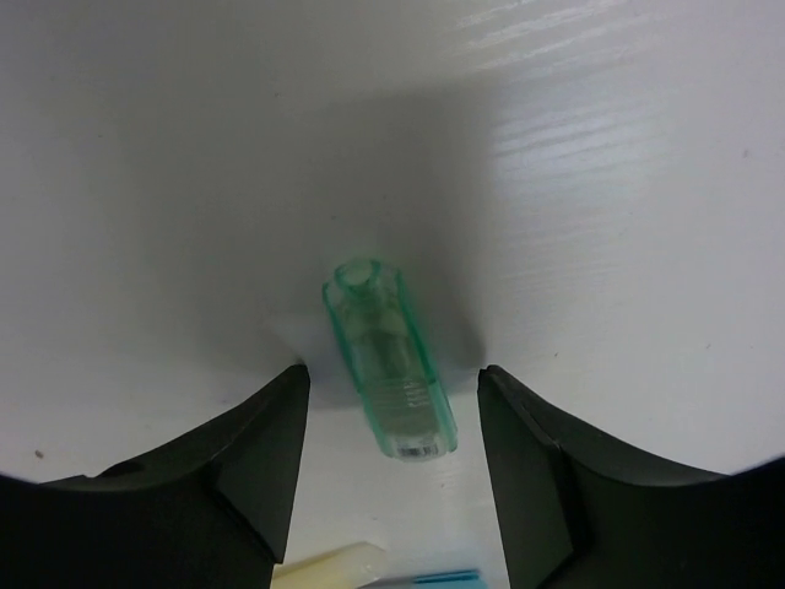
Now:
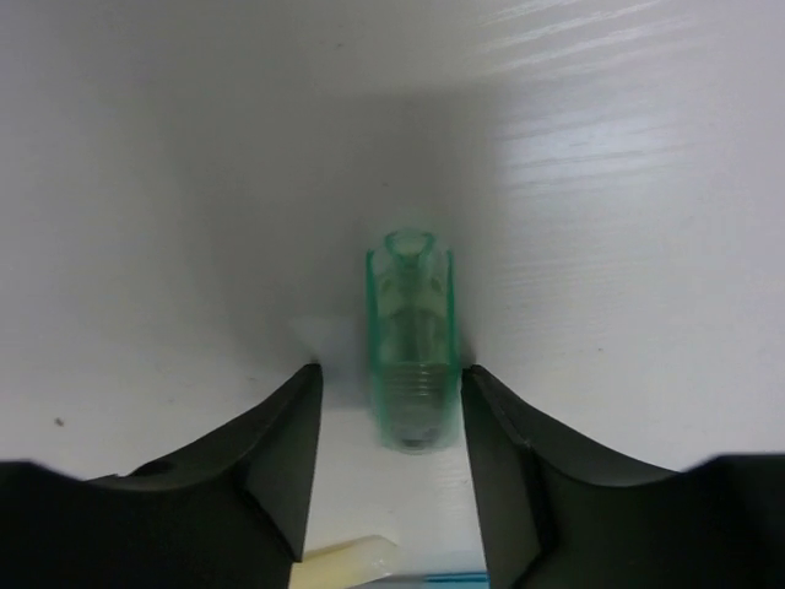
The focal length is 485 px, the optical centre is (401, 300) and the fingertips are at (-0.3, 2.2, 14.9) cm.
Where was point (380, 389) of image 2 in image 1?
[367, 401]
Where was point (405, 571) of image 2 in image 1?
[393, 574]
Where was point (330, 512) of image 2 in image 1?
[315, 521]
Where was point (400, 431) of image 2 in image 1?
[395, 440]
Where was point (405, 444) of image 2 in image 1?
[400, 453]
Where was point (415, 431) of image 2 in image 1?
[410, 439]
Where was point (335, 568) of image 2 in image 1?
[322, 576]
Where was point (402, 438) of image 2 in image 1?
[397, 447]
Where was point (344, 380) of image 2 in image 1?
[335, 380]
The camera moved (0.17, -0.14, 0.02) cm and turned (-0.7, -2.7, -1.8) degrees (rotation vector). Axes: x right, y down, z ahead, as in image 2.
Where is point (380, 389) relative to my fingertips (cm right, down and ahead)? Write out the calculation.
Match in image 1: (367, 401)
Lens distortion: small
With the camera's turn undone = (367, 401) rotated by (0.7, 2.7, 1.8) degrees = (387, 394)
Parallax in x = 387 − 380 = 7 px, too small to triangulate
Depth by eye ≈ 13.2 cm
Right of the camera = (x − centre x) × depth ÷ focal length = (380 − 401) × 13.2 ÷ 485 = -0.6 cm
Down from the camera = (y − centre y) × depth ÷ focal length = (389 − 300) × 13.2 ÷ 485 = 2.4 cm
Offset = (right, down, depth) − fingertips = (-0.6, 2.4, 13.2) − (-0.3, 2.2, 14.9) = (-0.3, 0.2, -1.7) cm
Is that point where the fingertips would close? maybe
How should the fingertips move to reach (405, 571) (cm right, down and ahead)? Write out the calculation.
Match in image 1: (393, 574)
Lens distortion: small
With the camera's turn undone = (393, 574) rotated by (0.7, 2.7, 1.8) degrees = (407, 566)
Parallax in y = 566 − 571 = -5 px, too small to triangulate
Depth by eye ≈ 27.7 cm
Right of the camera = (x − centre x) × depth ÷ focal length = (405 − 401) × 27.7 ÷ 485 = 0.2 cm
Down from the camera = (y − centre y) × depth ÷ focal length = (571 − 300) × 27.7 ÷ 485 = 15.5 cm
Offset = (right, down, depth) − fingertips = (0.2, 15.5, 27.7) − (-0.3, 2.2, 14.9) = (0.5, 13.3, 12.8) cm
Is that point where the fingertips would close? no
